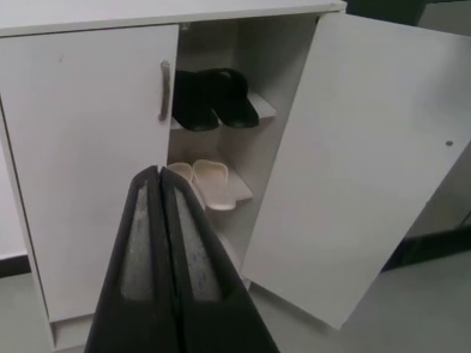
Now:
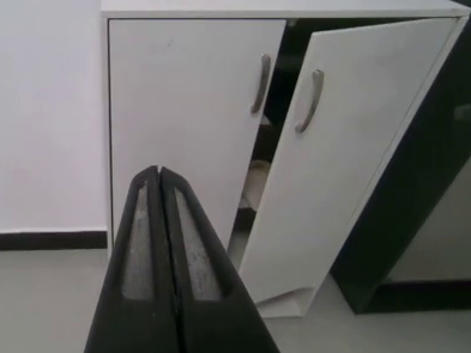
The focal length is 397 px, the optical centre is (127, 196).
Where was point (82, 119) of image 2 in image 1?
out of view
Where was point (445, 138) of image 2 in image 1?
hidden
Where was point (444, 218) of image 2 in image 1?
hidden
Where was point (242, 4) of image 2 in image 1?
[132, 10]
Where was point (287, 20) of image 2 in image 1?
[179, 25]
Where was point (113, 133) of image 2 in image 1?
[14, 160]
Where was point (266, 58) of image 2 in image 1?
[165, 63]
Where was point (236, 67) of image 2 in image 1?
[136, 77]
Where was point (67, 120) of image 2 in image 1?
out of view
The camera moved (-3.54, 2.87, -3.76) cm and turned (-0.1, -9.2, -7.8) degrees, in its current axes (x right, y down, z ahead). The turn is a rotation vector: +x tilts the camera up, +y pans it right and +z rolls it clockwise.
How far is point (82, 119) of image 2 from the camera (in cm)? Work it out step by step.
In image 1: out of view, so can't triangulate
Estimated depth ~ 87.0 cm
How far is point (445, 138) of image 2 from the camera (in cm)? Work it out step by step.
In image 1: hidden, so can't triangulate
Estimated depth ~ 70.4 cm
